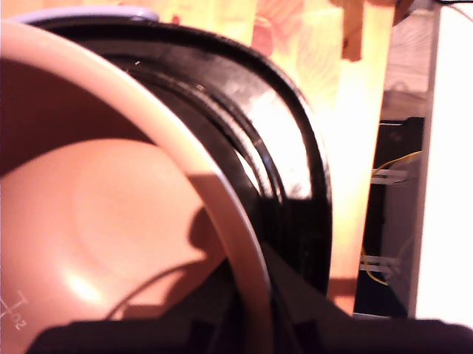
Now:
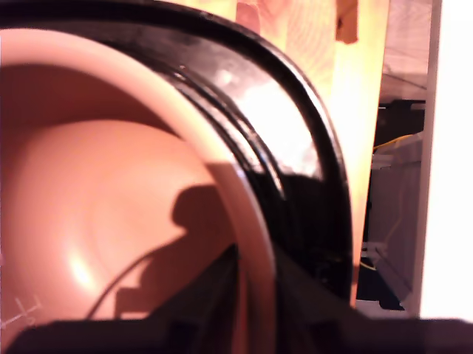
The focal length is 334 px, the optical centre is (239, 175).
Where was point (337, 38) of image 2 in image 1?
[343, 57]
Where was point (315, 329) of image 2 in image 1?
on the gripper
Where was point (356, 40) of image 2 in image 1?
[360, 58]
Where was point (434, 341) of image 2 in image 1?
on the gripper
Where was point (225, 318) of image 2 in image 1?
on the gripper
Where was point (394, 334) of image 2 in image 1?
on the gripper
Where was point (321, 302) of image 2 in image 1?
on the gripper
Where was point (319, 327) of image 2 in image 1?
on the gripper
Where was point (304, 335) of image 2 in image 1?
on the gripper
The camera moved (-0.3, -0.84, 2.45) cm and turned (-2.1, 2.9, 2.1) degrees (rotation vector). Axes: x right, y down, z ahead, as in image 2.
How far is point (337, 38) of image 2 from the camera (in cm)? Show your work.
In image 1: (343, 57)
Lens distortion: small
With the camera's turn undone = (343, 57) rotated by (2.1, -2.9, -2.1) degrees = (321, 41)
Disparity in x = 321 - 337 = -16 px
Pixels from centre = 321 - 239 = 82 px
Depth = (focal length * move right - pixels from centre * move ahead) / disparity = (334 * (-0.3) - 82 * 2.45) / (-16) = (-100.2 - 200.9) / (-16) = -301.1 / (-16) = 18.8 cm
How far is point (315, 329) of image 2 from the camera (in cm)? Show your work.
In image 1: it moves with the camera, so can't triangulate
Depth by eye: about 7.1 cm
